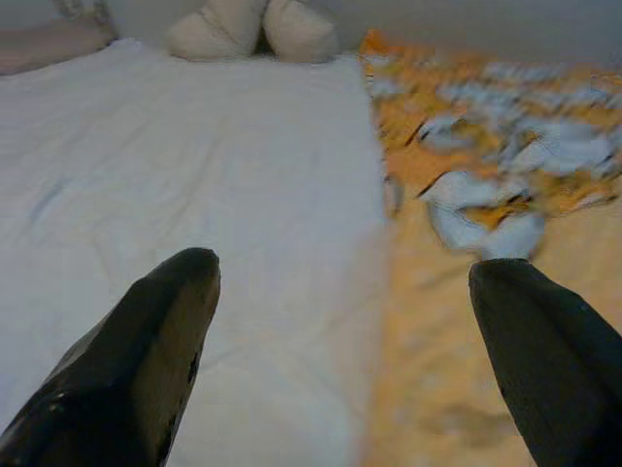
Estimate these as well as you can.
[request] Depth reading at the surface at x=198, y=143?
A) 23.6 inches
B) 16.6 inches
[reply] A
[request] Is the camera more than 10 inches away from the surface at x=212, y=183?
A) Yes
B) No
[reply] A
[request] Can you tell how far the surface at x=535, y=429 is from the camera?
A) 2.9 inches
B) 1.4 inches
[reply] A
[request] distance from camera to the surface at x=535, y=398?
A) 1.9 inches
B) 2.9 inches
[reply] B
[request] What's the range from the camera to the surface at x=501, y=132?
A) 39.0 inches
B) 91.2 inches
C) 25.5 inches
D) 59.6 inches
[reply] C
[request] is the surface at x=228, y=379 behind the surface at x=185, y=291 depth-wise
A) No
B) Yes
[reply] B
